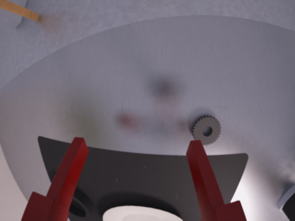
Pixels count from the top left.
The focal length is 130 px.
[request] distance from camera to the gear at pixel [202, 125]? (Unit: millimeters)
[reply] Depth: 157 mm.
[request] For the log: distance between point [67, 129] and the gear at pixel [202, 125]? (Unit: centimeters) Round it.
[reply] ~21 cm
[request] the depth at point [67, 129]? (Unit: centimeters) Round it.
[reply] It's roughly 20 cm from the lens.
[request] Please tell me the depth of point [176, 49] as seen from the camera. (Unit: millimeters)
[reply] It's 154 mm away.
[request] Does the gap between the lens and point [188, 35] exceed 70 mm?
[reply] yes
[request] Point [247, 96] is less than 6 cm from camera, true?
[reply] no
